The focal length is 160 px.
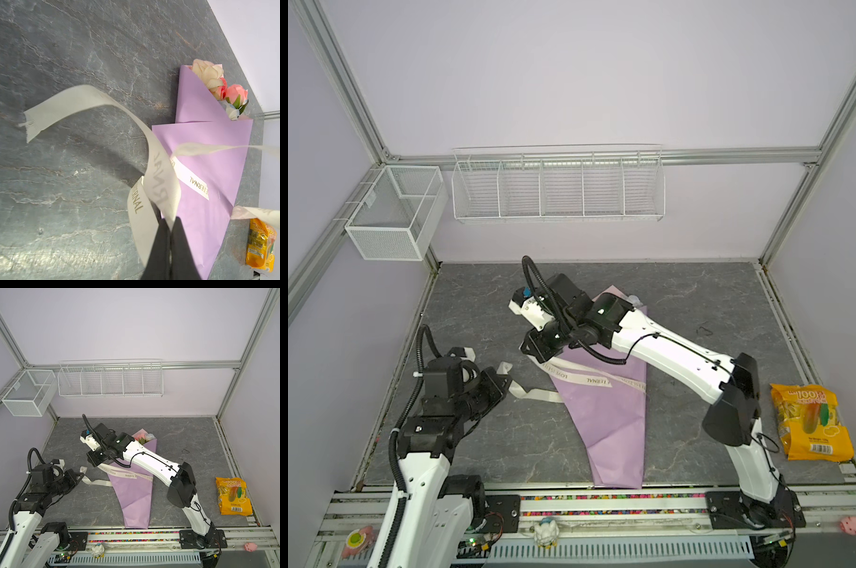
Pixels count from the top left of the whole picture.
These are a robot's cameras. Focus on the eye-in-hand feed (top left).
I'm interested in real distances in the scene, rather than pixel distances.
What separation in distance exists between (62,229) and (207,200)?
263 mm

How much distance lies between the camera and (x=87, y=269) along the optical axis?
0.218 meters

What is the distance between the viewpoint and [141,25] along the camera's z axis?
27.9 cm

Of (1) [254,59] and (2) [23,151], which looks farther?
(1) [254,59]

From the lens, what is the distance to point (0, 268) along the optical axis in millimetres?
175

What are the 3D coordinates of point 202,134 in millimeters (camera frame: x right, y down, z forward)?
(125, -10, 295)

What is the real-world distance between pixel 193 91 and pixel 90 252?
29.4cm

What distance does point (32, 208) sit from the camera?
19.0 centimetres

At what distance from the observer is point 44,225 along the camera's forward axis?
19.5 cm

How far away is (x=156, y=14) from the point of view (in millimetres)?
301

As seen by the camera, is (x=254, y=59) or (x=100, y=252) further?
(x=254, y=59)

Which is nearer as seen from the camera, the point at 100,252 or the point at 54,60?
the point at 54,60

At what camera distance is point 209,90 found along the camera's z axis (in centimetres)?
33.3

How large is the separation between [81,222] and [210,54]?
1.532 ft

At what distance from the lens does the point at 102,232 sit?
0.754 ft

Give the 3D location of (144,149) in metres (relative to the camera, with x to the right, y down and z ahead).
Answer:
(0.011, 0.015, 0.275)

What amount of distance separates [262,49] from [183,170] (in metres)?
0.544
